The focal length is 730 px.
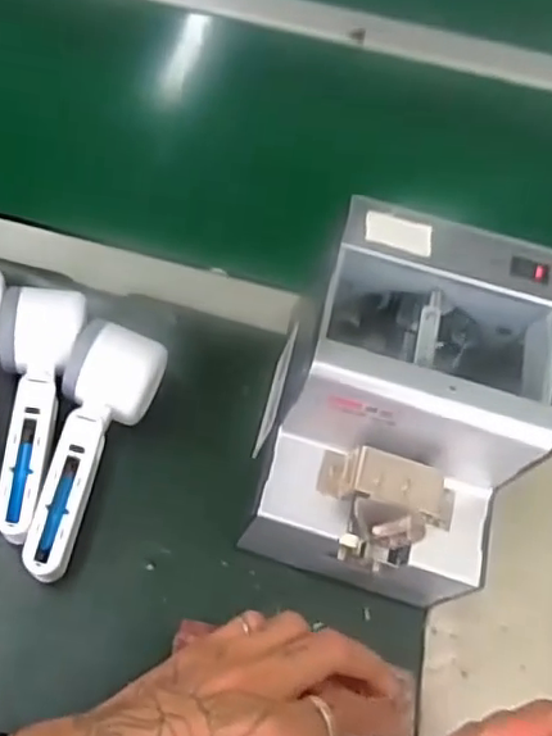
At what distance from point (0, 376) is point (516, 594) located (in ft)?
1.16

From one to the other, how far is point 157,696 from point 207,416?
0.665 ft

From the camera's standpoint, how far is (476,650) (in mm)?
467

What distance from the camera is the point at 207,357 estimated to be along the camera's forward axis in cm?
51.8

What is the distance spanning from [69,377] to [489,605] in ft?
0.97

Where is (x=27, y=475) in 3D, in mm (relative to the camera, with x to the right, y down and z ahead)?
(-152, 65, 414)

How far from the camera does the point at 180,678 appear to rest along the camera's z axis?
13.63 inches

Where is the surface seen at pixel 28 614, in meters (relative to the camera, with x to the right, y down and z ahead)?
(-0.151, 0.150, 0.415)

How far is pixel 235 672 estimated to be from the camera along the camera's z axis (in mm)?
341

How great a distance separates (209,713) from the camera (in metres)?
0.32

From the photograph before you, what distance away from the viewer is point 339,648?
0.36 meters

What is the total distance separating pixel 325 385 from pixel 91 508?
18.0cm

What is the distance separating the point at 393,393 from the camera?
37.8 centimetres

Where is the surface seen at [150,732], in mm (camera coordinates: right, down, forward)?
(-58, 163, 316)

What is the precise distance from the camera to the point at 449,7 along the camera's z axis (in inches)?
43.29

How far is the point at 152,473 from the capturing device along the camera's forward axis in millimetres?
468
